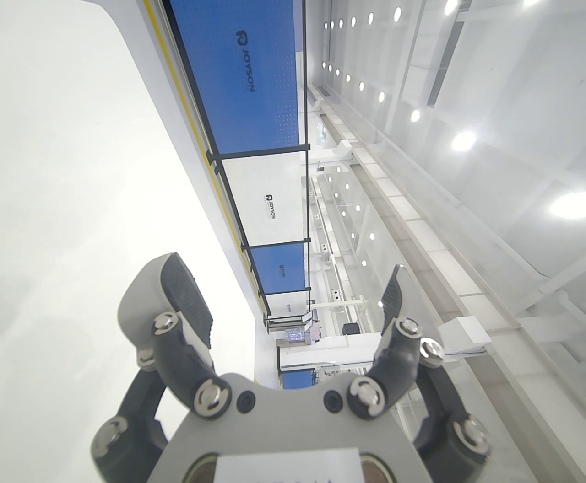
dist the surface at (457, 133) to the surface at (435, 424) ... 445.6 centimetres
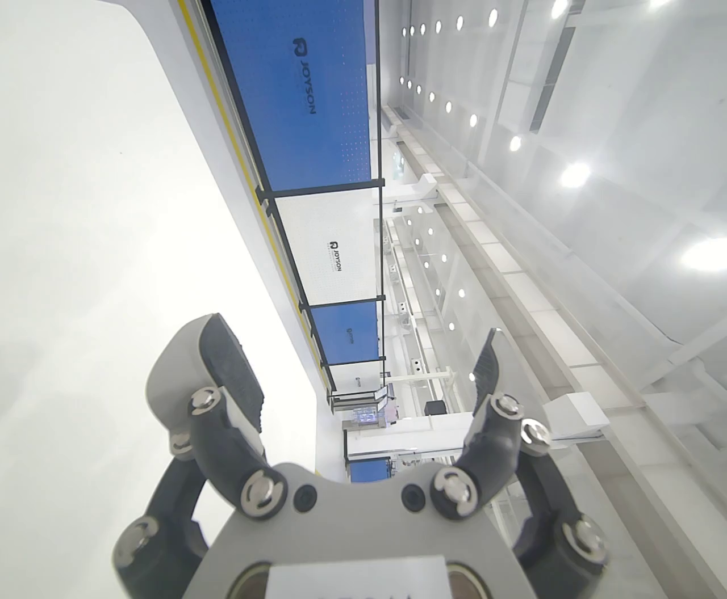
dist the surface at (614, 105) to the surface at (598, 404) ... 321.0 centimetres
